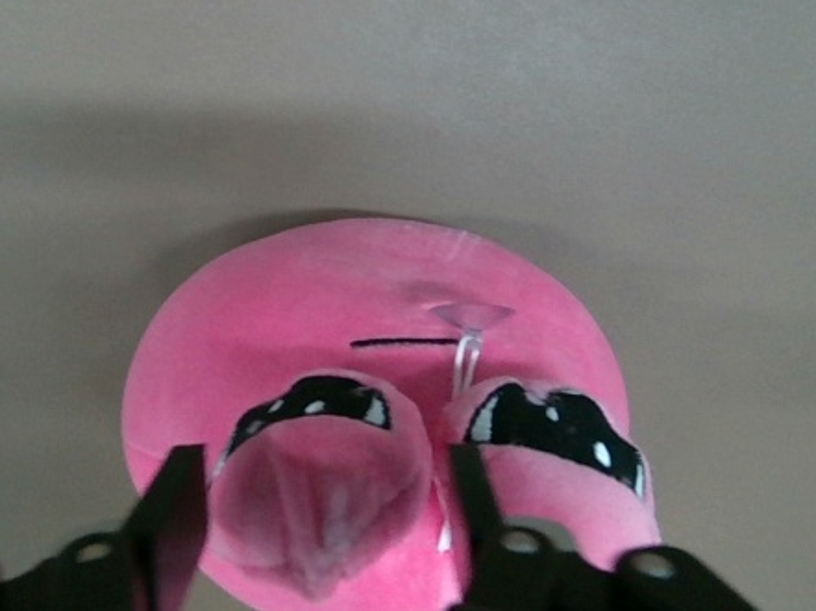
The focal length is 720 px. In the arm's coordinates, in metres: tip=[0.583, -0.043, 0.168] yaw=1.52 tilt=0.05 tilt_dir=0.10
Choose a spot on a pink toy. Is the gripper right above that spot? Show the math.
Pink toy: pixel (333, 352)
Going straight down, the gripper lands at: (325, 478)
Offset right in the picture ≈ -0.001 m
Offset up in the picture ≈ 0.000 m
Picture right, in the arm's axes = (cos(yaw), sin(yaw)) = (cos(1.52), sin(1.52)) = (0.051, 0.999)
Picture up, in the arm's axes = (-sin(yaw), cos(yaw)) = (-0.999, 0.051)
Move = offset right × picture right + offset up × picture up = -0.001 × (0.051, 0.999) + 0.000 × (-0.999, 0.051) = (0.000, -0.001) m
New position = tip + move = (0.583, -0.043) + (0.000, -0.001) = (0.583, -0.044) m
Length of the move = √(0.000² + (-0.001)²) = 0.001 m
Lined up (within 0.02 m)? 0.001 < 0.02, so yes
